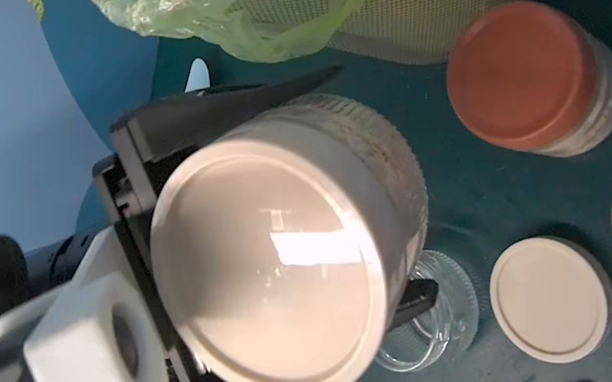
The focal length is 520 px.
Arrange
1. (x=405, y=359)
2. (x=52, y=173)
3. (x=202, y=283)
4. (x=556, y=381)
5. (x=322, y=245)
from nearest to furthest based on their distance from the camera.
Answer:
(x=322, y=245) → (x=202, y=283) → (x=556, y=381) → (x=405, y=359) → (x=52, y=173)

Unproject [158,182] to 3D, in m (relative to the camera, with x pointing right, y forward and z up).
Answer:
(-0.054, 0.191, 0.004)

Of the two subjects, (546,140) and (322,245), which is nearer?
(322,245)

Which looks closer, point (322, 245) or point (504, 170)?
point (322, 245)

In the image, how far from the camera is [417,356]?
18.47 inches

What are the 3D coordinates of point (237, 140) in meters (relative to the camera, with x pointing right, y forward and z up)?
(-0.020, 0.146, 0.014)

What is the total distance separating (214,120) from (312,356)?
84 mm

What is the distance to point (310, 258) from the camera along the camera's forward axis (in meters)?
0.152

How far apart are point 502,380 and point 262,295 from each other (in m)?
0.327

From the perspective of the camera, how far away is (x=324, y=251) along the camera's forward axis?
0.487ft

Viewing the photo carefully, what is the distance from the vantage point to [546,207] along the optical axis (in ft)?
1.311

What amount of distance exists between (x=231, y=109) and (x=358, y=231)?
3.06 inches

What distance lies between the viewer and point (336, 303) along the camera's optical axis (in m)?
0.151

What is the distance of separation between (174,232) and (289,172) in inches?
1.80

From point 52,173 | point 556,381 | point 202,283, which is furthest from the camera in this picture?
point 52,173

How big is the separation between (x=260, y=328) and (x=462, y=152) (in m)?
0.322

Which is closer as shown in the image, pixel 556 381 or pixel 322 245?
pixel 322 245

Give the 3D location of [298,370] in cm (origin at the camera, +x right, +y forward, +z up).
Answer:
(-0.2, 16.0, -4.8)

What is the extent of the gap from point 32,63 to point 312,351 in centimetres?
70.9

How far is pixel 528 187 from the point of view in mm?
408

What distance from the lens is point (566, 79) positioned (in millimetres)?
287

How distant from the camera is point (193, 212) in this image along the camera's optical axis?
161mm

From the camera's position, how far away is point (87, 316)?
13.2 centimetres
